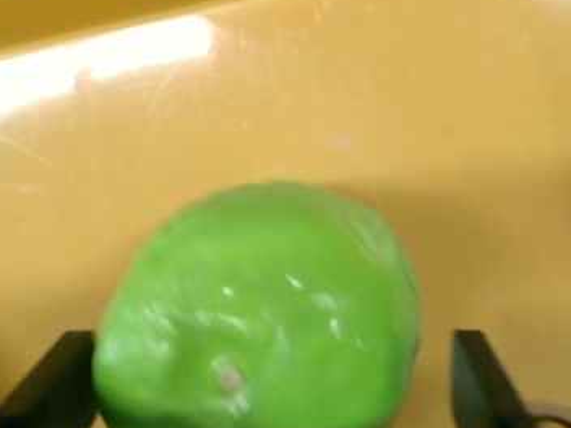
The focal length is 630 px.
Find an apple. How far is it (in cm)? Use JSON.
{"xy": [260, 367], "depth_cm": 11.6}
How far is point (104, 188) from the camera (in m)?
0.19
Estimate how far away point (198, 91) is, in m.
0.19
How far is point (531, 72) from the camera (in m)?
0.18
